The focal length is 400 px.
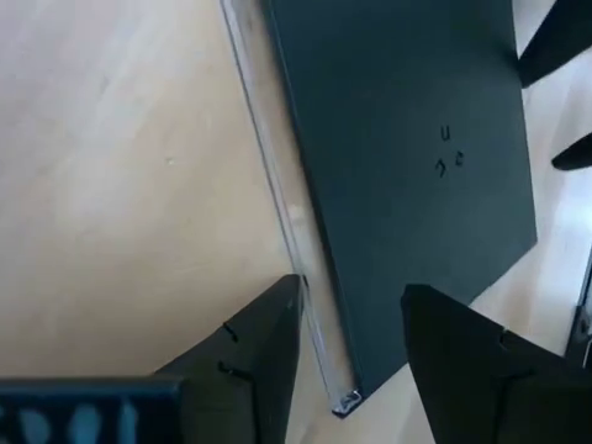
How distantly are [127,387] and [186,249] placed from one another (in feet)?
0.193

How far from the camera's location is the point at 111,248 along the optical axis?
0.273 ft

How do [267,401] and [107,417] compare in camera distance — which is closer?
[107,417]

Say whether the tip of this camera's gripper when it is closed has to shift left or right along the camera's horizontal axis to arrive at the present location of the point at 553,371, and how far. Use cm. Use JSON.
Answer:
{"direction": "right", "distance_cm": 2.3}

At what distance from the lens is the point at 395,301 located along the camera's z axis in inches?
5.19

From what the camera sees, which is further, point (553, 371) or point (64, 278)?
point (64, 278)

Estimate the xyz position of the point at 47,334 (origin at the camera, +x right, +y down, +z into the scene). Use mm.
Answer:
(-47, 21, 77)

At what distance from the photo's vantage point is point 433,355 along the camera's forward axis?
0.268 ft

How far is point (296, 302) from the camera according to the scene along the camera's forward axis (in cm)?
9.4

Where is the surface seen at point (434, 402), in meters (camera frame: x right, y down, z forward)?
(0.029, 0.038, 0.082)

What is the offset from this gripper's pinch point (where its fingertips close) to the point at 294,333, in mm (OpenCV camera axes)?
(-16, 5, -17)

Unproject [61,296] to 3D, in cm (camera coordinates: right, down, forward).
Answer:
(-4.5, 1.4, 7.8)

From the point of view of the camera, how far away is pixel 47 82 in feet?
0.247

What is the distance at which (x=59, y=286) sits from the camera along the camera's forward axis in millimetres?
78

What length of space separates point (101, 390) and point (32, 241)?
2.04 inches

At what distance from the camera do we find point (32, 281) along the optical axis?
75 mm

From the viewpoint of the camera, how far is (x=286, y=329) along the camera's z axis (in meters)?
0.082

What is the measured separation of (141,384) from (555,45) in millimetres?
199

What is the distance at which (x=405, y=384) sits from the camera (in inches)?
5.39

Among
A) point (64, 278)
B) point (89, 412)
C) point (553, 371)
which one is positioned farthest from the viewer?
point (64, 278)

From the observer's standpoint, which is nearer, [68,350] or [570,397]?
[570,397]

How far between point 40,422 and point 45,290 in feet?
0.155

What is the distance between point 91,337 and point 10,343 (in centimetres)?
1.3

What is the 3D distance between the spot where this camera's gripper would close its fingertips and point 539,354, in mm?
51

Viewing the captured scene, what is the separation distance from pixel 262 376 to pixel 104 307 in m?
0.040

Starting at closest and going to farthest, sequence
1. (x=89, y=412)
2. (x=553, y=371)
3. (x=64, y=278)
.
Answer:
1. (x=89, y=412)
2. (x=553, y=371)
3. (x=64, y=278)
